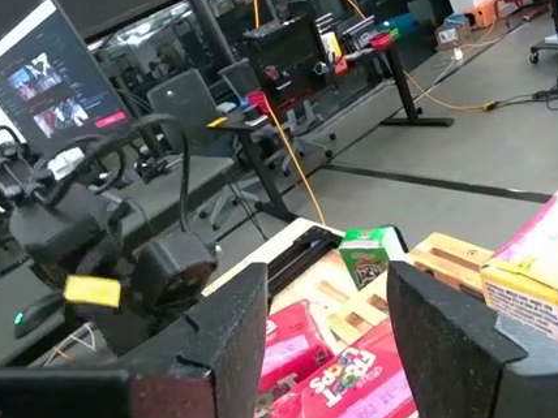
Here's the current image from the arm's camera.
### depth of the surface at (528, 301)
0.177 metres or so.

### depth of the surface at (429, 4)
4.755 metres or so.

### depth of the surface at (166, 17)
3.570 metres or so.

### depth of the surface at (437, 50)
4.827 metres or so.

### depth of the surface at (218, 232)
3.245 metres or so.

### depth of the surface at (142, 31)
3.541 metres or so.

